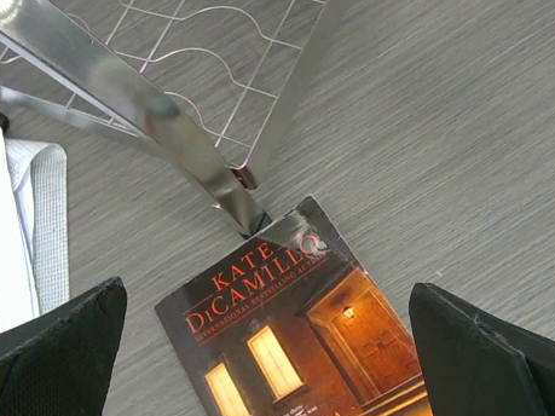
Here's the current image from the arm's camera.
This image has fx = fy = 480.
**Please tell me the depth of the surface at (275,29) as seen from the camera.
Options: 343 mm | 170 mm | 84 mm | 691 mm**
343 mm

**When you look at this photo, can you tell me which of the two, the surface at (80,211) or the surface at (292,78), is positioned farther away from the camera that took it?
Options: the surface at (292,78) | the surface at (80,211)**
the surface at (80,211)

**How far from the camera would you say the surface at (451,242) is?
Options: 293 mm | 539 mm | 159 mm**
293 mm

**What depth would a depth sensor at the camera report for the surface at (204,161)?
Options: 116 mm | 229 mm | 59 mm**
229 mm

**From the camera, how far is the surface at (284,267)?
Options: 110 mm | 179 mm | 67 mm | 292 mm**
292 mm

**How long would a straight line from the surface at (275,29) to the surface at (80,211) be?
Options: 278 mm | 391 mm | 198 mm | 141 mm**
198 mm

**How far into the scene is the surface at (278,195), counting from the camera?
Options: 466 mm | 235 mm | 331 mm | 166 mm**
331 mm

